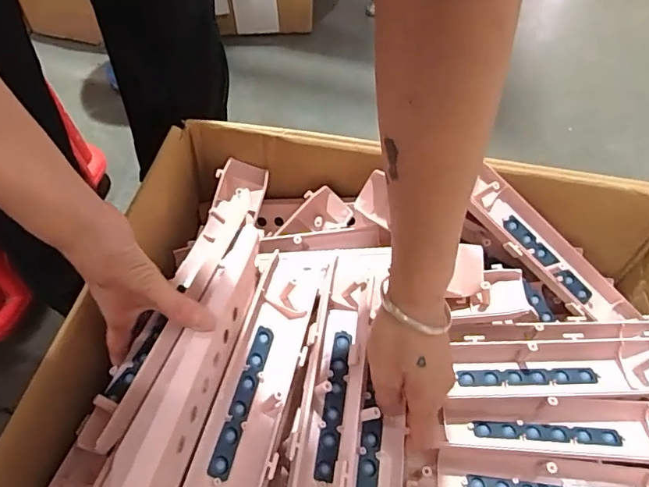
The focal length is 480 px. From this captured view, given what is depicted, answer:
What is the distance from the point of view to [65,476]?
35.9 cm

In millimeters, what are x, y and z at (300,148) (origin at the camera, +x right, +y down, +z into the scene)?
(-27, -102, 532)

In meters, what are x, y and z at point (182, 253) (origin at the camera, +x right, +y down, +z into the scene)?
(-0.148, 0.011, 0.496)

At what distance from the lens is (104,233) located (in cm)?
32.8

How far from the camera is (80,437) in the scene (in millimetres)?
377

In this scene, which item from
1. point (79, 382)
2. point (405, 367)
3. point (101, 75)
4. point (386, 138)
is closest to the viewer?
point (386, 138)

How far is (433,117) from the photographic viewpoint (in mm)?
283

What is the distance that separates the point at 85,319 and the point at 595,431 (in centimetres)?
45.7

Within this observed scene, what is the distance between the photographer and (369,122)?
1103 millimetres

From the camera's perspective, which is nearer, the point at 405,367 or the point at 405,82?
the point at 405,82

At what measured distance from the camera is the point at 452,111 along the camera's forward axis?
278mm

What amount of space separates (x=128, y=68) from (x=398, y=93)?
43.9cm

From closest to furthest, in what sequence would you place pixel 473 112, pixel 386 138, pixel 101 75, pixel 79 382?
pixel 473 112, pixel 386 138, pixel 79 382, pixel 101 75

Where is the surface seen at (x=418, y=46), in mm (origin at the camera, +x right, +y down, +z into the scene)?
(50, -105, 269)

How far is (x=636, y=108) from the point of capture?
1205 mm

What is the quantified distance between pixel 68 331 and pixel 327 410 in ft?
0.722

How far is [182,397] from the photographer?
12.00 inches

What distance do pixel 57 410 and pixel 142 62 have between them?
1.273 ft

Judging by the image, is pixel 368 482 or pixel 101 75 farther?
pixel 101 75

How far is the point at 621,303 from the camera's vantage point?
53.2cm

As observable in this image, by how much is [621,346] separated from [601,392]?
49 mm

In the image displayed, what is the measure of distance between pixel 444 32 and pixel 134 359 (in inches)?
13.84

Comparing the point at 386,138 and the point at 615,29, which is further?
the point at 615,29
